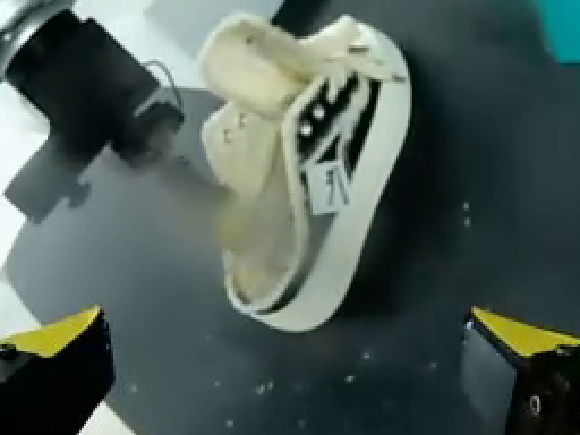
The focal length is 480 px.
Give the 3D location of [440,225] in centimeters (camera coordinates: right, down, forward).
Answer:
(10.0, 0.7, 31.0)

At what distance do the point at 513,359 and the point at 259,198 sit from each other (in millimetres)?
251

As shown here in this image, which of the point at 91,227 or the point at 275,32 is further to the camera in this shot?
the point at 91,227

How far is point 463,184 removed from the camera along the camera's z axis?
0.312 metres

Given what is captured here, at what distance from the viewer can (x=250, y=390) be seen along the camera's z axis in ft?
1.112

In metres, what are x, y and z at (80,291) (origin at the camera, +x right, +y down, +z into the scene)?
(-0.254, 0.096, 0.545)

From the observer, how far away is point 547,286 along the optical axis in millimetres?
248

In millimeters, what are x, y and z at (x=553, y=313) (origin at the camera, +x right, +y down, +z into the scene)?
(148, 59, 239)

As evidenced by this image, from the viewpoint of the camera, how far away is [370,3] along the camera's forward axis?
1.527 feet

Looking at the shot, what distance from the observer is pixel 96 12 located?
736 millimetres

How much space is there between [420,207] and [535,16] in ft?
0.615

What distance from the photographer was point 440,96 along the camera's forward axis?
14.03 inches

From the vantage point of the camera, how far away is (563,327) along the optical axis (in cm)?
23.2

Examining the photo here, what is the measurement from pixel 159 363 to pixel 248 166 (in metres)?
0.204

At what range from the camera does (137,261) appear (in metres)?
0.498

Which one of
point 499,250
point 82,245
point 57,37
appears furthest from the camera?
point 82,245

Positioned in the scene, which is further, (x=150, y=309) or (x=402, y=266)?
(x=150, y=309)

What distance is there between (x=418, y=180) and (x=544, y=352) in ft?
0.863

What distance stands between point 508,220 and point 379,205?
99 mm

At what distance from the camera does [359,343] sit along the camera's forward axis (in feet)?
1.006

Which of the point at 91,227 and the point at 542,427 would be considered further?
the point at 91,227

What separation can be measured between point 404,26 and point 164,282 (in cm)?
33.7

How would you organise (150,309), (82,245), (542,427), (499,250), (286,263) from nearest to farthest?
(542,427)
(499,250)
(286,263)
(150,309)
(82,245)
